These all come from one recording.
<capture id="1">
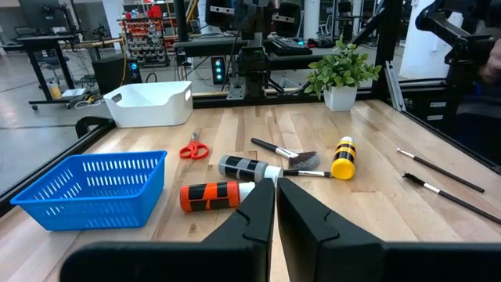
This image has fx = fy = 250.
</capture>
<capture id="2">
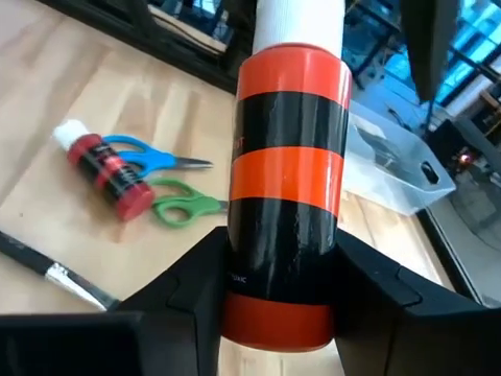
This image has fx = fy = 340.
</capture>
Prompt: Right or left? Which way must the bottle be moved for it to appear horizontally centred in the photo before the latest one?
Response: left

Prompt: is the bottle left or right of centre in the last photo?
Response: left

